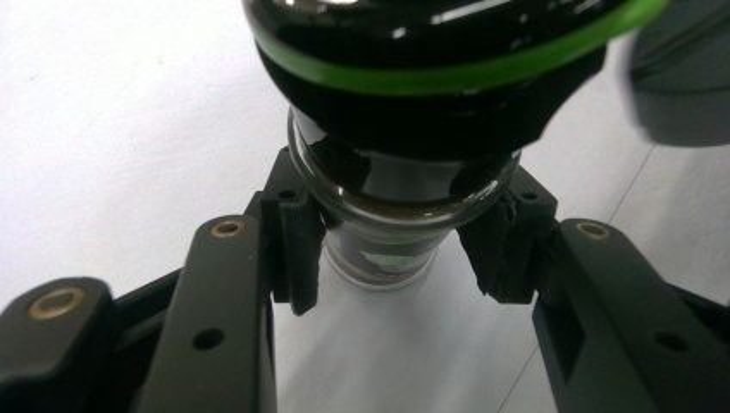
[request] Where along the depth axis is point (386, 384), counting from the camera?
Options: 4.8 inches | 18.4 inches | 2.4 inches | 9.4 inches
[reply] 4.8 inches
[request] Where along the depth axis is point (217, 181), counting from the camera?
Options: 2.9 inches | 11.6 inches | 5.8 inches
[reply] 5.8 inches
[request] Where along the depth axis is point (30, 207), counting from the camera?
Options: 5.6 inches | 3.2 inches
[reply] 5.6 inches
